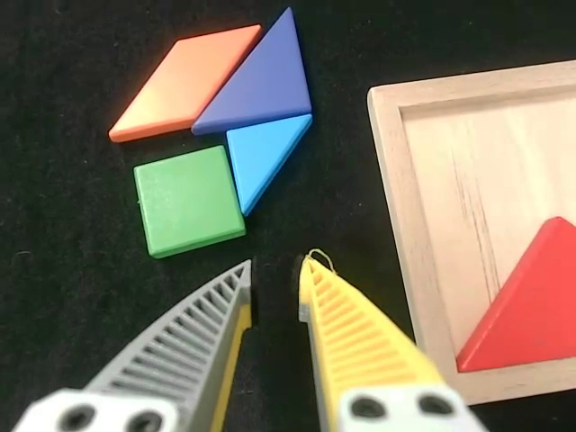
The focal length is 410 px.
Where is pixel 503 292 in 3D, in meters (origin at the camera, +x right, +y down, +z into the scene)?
(0.080, 0.029, 0.147)

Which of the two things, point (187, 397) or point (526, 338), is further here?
point (526, 338)

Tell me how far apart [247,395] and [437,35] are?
0.16m

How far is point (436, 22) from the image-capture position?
0.572 ft

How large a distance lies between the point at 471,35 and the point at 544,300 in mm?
110

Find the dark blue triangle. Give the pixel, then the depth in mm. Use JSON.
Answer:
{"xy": [262, 81], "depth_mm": 158}

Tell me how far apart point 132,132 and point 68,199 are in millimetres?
35

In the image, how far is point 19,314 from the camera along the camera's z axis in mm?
146

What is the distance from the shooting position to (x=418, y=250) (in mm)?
149

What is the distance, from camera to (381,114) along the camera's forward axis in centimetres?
15.9

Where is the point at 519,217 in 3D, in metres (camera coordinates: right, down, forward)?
(0.091, 0.002, 0.155)

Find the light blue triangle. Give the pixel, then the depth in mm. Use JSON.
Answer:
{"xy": [263, 156], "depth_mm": 151}

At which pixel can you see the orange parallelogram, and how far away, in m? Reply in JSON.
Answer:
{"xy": [184, 81], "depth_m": 0.159}

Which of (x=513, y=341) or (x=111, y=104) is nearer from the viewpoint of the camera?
(x=513, y=341)

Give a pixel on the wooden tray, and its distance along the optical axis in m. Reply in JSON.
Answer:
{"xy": [387, 180], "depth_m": 0.155}

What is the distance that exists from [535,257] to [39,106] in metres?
0.20

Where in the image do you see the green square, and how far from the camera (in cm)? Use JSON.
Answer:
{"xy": [190, 201], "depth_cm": 14.6}

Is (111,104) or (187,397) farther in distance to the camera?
(111,104)

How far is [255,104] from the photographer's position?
15.5 centimetres

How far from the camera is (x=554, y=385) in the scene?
13.9 centimetres

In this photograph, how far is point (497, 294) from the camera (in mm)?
149

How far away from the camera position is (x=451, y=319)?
0.480 feet
